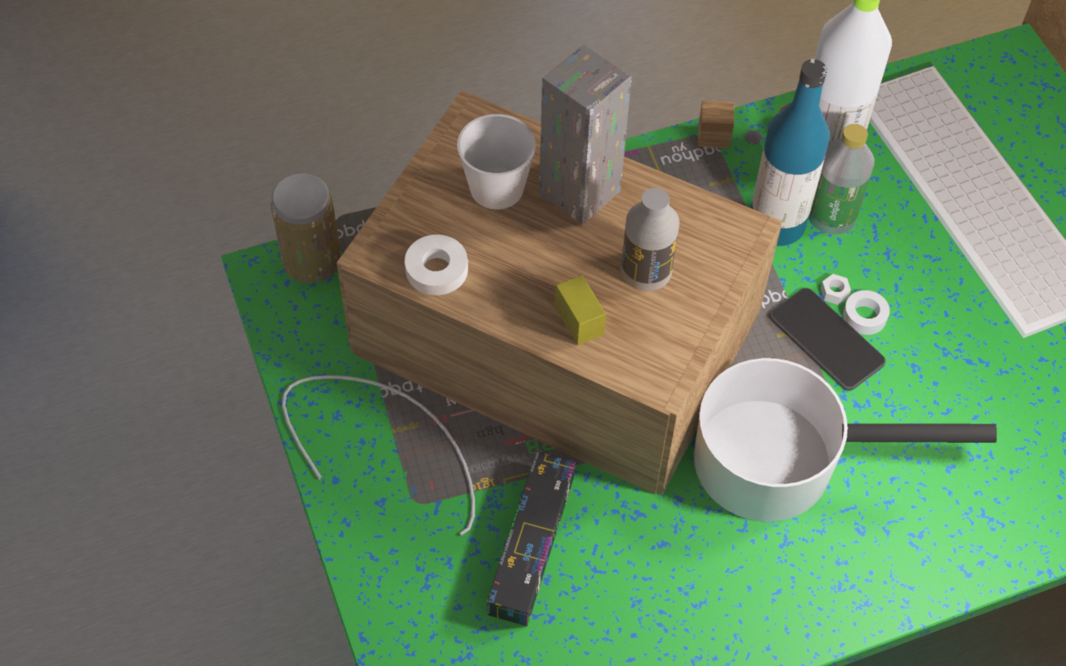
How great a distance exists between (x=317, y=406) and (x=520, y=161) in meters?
0.391

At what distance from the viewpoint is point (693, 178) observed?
212.5 cm

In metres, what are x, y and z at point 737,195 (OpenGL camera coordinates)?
(0.275, 0.185, -2.111)

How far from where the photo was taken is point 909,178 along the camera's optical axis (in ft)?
6.982

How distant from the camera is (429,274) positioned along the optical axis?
5.839 ft

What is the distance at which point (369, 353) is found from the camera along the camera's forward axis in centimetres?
194.3

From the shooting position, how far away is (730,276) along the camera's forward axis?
71.13 inches

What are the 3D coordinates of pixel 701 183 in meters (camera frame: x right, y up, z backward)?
(0.228, 0.202, -2.121)

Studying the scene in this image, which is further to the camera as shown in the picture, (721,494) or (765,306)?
(765,306)

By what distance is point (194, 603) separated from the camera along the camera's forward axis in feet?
8.282

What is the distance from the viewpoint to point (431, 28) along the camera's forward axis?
10.508ft

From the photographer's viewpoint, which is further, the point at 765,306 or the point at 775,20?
the point at 775,20

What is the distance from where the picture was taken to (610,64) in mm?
1708

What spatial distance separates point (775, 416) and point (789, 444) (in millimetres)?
42

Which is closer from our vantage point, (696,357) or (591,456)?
(696,357)

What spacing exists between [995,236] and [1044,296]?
108 millimetres

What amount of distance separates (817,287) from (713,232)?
0.255 m
